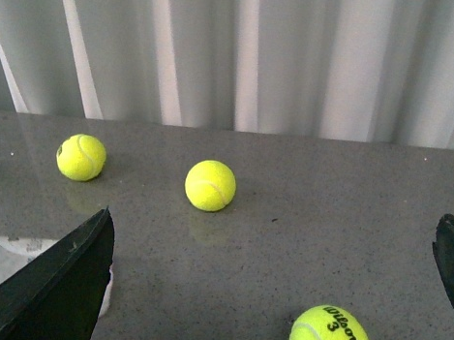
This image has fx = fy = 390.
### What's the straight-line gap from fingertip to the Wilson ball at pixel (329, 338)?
25.1 centimeters

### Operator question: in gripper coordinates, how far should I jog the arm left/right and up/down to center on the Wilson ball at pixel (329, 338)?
6.5 centimeters to the right, 21.8 centimeters down

